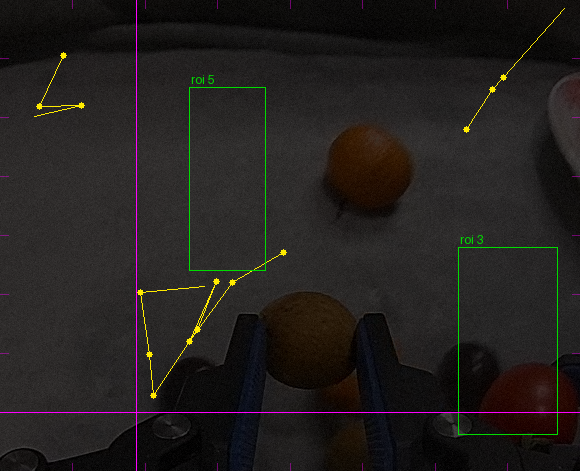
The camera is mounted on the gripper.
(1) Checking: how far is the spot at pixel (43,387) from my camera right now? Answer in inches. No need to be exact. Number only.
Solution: 6
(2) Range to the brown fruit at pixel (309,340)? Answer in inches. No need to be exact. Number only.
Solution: 5
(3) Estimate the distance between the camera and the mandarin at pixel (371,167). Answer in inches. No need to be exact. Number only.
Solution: 8
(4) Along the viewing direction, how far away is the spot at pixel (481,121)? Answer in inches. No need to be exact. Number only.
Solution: 11
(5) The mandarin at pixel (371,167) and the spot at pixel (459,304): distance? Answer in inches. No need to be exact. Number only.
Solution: 3
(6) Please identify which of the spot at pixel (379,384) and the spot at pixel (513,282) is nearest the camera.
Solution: spot at pixel (379,384)
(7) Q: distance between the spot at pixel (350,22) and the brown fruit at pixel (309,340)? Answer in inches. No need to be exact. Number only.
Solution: 10
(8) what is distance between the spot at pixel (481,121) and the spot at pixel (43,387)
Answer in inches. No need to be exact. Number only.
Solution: 10
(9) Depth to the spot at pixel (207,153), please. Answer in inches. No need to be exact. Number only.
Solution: 9
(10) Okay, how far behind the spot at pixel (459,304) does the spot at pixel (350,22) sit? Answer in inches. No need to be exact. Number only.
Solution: 4
